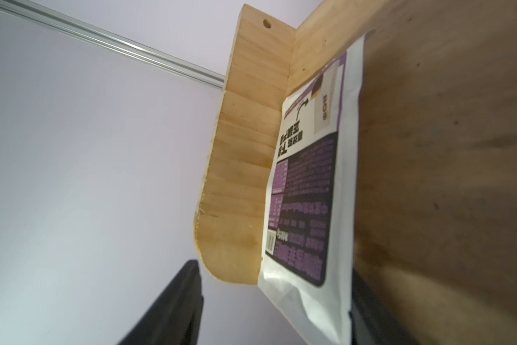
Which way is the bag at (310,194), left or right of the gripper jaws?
right
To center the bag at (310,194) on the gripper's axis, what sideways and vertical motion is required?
right: 22 millimeters / up: 28 millimeters
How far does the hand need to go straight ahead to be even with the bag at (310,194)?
12 millimeters
